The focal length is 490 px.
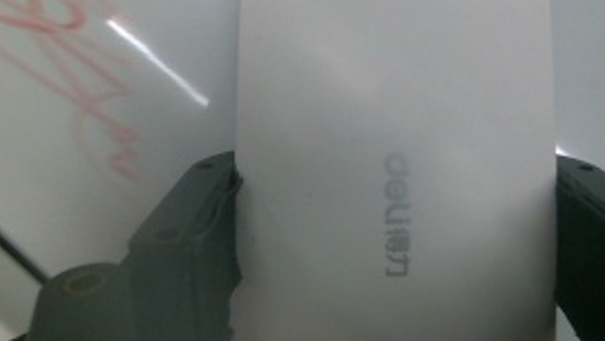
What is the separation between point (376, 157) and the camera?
0.084 meters

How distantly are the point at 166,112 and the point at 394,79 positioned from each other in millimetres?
64

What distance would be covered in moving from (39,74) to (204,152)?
47mm

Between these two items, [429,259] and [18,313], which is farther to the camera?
[18,313]

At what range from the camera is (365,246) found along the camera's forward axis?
0.277ft

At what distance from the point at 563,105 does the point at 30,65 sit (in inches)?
5.33

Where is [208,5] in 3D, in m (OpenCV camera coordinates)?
(-0.023, -0.042, 0.123)

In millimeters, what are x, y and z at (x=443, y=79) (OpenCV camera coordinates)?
(25, -16, 84)

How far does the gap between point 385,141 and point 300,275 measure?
0.028m

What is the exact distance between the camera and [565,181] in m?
0.082

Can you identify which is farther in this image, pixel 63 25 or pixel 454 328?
pixel 63 25

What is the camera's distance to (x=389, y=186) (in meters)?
0.084

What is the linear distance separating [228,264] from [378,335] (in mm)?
29

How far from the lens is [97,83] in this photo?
12.7 centimetres

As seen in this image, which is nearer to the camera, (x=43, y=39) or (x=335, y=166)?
(x=335, y=166)

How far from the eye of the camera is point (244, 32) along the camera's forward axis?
0.295 ft

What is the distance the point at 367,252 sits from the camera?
0.084 m

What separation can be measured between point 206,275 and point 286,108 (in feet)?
0.105

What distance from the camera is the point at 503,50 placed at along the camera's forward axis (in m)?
0.084

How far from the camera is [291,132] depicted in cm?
8.7

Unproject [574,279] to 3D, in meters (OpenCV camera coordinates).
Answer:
(0.046, 0.019, 0.079)
